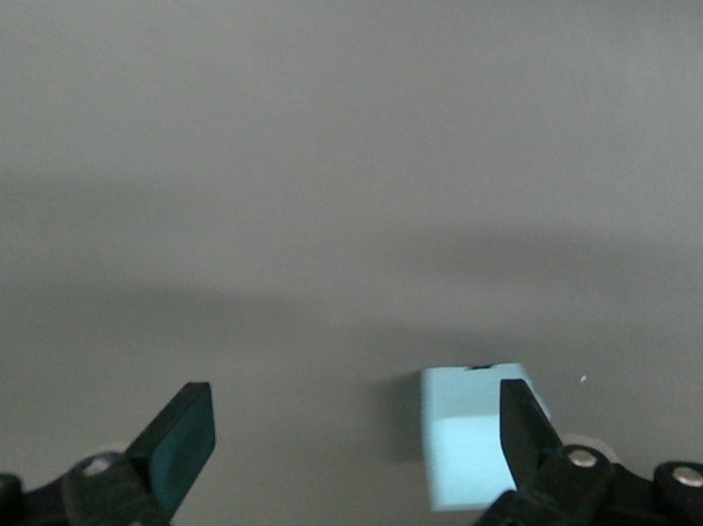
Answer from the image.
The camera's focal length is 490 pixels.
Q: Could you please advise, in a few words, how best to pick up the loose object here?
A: Centre the fingers, then grip opposite sides gently.
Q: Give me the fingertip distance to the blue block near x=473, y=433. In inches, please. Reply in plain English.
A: 5.2 in away.
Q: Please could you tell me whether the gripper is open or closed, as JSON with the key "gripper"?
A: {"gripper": "open"}
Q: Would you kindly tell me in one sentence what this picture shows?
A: A pale blue block sits on a plain grey surface, close to the right-hand one of two black gripper fingers.
